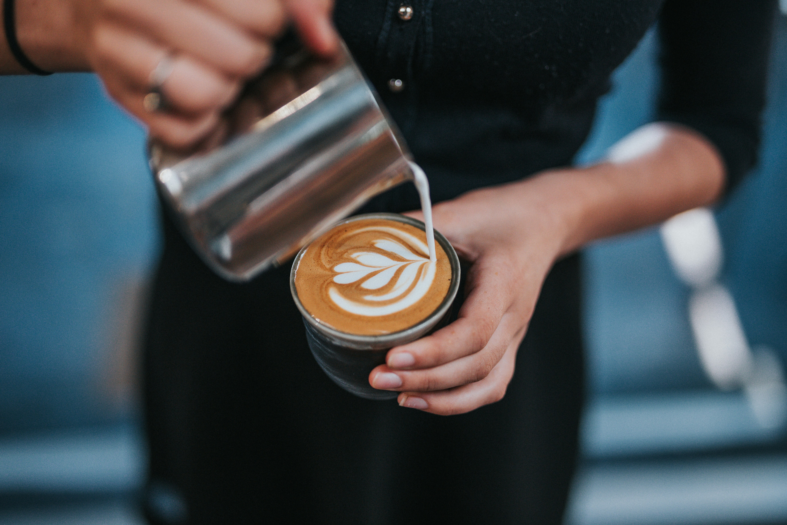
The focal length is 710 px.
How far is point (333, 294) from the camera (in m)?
0.39
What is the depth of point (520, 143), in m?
0.45
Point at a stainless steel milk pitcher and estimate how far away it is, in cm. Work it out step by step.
Position in the image: (283, 163)
Endpoints: (186, 234), (375, 94)
Size in pixels = √((375 - 186)² + (234 - 94)²) = 235 px
Physical size ≈ 10.1 cm
Distance = focal length · physical size / size in pixels = 710 · 10.1 / 235 = 30.5 cm
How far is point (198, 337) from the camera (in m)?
0.49
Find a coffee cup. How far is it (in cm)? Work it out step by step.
Position in the image: (370, 347)
Endpoints: (327, 374), (445, 238)
Size in pixels = √((445 - 327)² + (374 - 238)²) = 180 px
Physical size ≈ 9.3 cm
Distance = focal length · physical size / size in pixels = 710 · 9.3 / 180 = 36.7 cm
